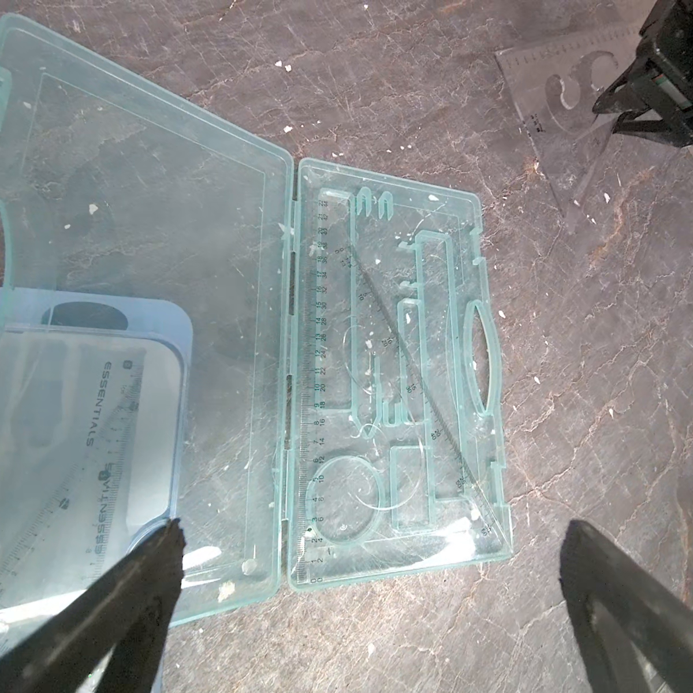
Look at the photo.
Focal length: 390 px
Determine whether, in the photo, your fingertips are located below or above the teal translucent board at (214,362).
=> The fingertips appear below the teal translucent board at (214,362) in the photo.
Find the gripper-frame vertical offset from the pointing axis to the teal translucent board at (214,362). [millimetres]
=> The up/down move of the end effector in its own frame that lines it up with the teal translucent board at (214,362) is 31 mm down.
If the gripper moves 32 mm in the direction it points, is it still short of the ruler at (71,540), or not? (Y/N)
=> Y.
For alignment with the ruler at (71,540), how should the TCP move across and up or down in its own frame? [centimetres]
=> The sideways and vertical offset from the gripper's axis to the ruler at (71,540) is 13.5 cm to the left and 6.8 cm down.
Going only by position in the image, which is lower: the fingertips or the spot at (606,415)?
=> The fingertips are lower in the image.
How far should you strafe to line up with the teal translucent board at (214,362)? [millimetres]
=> The side offset from the fingertips to the teal translucent board at (214,362) works out to 94 mm to the left.
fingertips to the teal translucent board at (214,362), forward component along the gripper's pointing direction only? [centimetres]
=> Measured along the approach axis, the fingertips are short of the teal translucent board at (214,362) by 13.6 cm.
